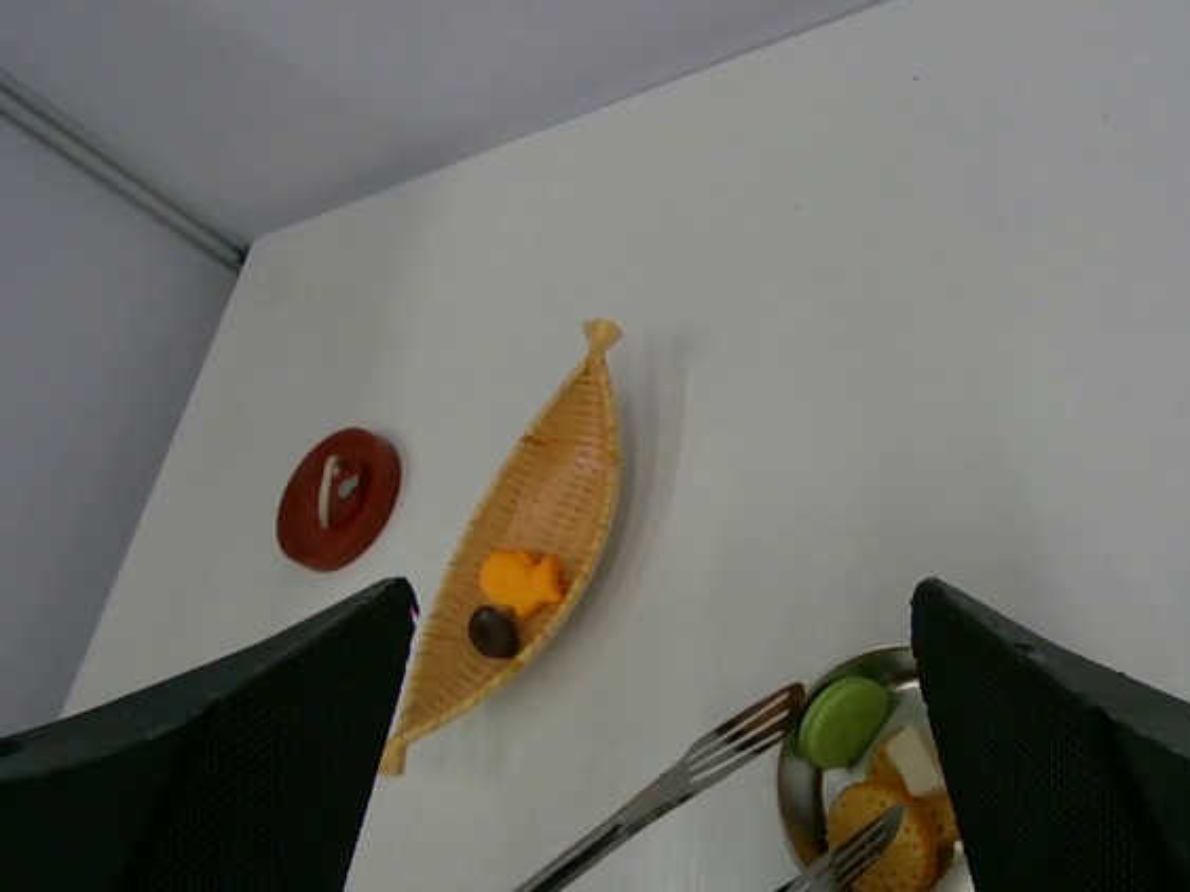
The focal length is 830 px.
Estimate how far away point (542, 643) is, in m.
0.46
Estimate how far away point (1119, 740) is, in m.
0.08
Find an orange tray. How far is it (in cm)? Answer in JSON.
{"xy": [561, 459], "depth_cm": 52.4}
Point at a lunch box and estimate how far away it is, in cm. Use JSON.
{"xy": [785, 791], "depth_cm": 34.8}
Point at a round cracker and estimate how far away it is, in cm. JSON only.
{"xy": [897, 874], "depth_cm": 32.3}
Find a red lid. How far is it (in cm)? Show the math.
Pixel: (337, 499)
Endpoints: (306, 564), (371, 434)
Span in the image = √((371 − 306)² + (564 − 434)²) = 145 px
Physical span ≈ 10.9 cm
Distance = focal length × physical span / span in the image = 830 × 10.9 / 145 = 62.4 cm
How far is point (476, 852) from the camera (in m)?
0.46
